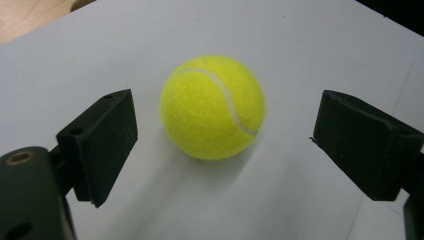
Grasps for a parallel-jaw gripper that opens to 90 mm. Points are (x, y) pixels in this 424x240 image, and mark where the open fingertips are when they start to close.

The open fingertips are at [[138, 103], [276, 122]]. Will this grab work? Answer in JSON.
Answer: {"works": true}

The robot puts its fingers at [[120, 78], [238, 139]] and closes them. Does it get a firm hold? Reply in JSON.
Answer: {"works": false, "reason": "slips"}

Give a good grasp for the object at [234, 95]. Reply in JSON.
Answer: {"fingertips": [[145, 94], [273, 137]]}

